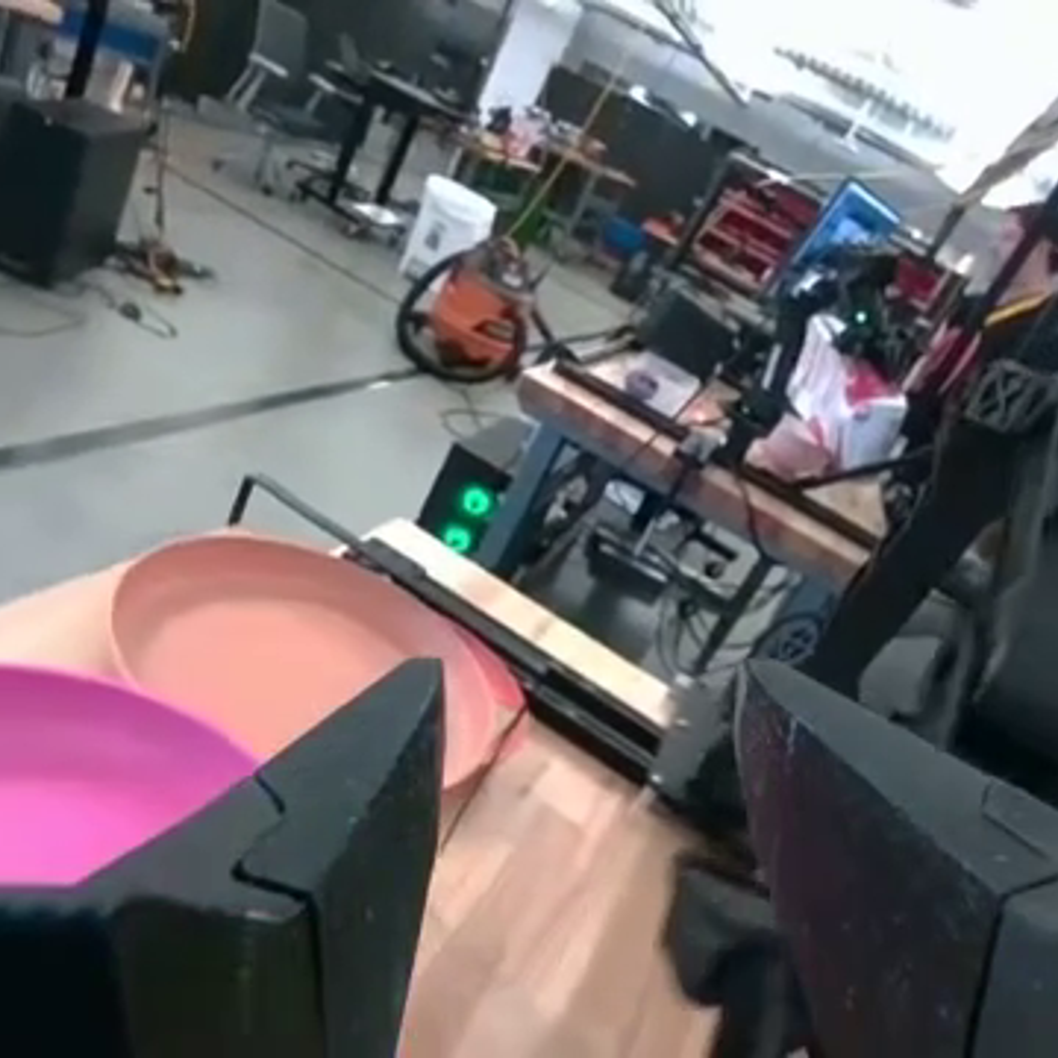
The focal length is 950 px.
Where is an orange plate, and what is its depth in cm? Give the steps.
Pixel: (260, 627)
Endpoints: (111, 603), (504, 716)
Size in the image = √((504 - 111)² + (716 - 603)²) = 409 px
Actual size ≈ 19.3 cm
Depth = focal length · actual size / size in the image = 950 · 19.3 / 409 = 44.8 cm
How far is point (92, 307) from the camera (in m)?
3.364
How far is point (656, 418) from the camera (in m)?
1.876
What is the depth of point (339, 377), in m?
3.816
